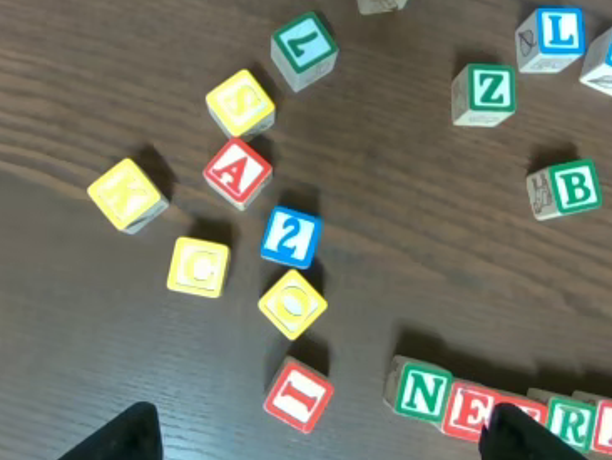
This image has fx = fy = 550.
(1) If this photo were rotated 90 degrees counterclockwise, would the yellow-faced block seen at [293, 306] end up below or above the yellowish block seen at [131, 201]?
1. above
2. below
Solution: 1
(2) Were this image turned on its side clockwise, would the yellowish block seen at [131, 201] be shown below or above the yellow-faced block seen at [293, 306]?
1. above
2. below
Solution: 1
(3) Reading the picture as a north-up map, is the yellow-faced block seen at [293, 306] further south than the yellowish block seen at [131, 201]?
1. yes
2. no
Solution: 1
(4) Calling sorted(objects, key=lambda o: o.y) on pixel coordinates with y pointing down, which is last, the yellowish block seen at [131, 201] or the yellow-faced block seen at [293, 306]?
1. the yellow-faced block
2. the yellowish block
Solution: 1
